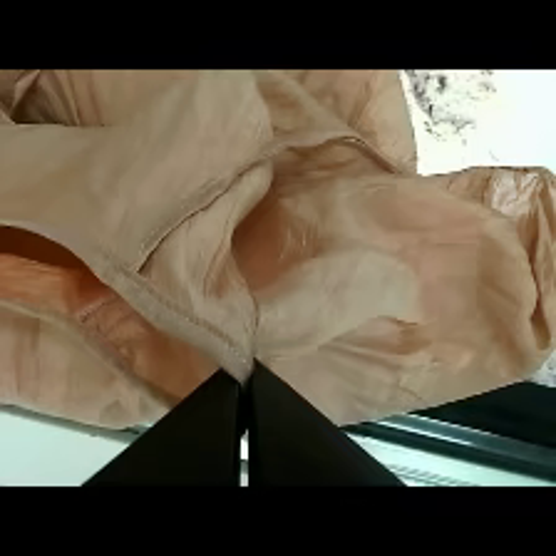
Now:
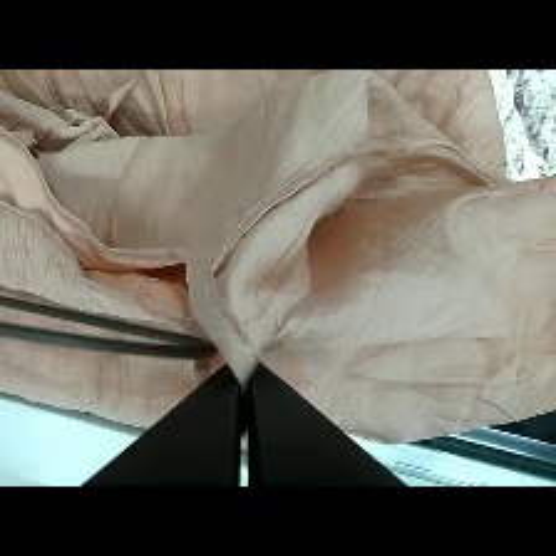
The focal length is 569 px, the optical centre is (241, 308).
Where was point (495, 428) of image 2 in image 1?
[413, 413]
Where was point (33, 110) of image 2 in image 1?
out of view
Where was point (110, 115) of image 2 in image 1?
[17, 103]
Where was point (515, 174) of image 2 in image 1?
[426, 168]
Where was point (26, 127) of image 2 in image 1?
out of view
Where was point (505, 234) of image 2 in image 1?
[415, 227]
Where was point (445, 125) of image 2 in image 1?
[359, 118]
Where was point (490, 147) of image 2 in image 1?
[402, 141]
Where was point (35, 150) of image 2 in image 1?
out of view
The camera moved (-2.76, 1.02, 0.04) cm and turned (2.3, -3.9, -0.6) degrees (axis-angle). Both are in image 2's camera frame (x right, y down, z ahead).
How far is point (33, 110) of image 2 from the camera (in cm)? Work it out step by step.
Same point in image 1: out of view, so can't triangulate
Depth by eye ≈ 36.9 cm
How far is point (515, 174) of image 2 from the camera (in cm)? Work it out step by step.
Same point in image 1: (426, 168)
Lens distortion: small
Corrected for the turn = (426, 168) rotated by (-2.3, 3.9, 0.6) degrees = (469, 191)
Disparity in x = 469 - 515 = -46 px
Pixels from centre = 469 - 241 = 228 px
Depth = (focal length × move right - pixels from centre × move ahead) / disparity = (569 × (-2.76) - 228 × 0.04) / (-46) = (-1570.44 - 9.12) / (-46) = -1579.56 / (-46) = 34.3 cm
